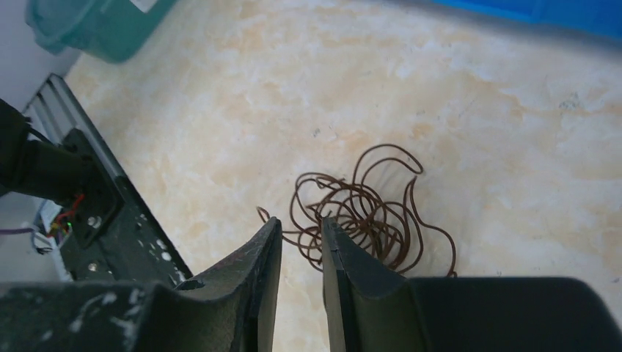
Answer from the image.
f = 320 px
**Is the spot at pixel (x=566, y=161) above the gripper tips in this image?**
Yes

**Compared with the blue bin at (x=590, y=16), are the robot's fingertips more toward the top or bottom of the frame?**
Bottom

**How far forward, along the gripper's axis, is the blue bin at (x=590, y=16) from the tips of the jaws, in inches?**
Around 3.7 in

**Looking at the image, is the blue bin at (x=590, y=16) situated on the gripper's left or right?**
Right

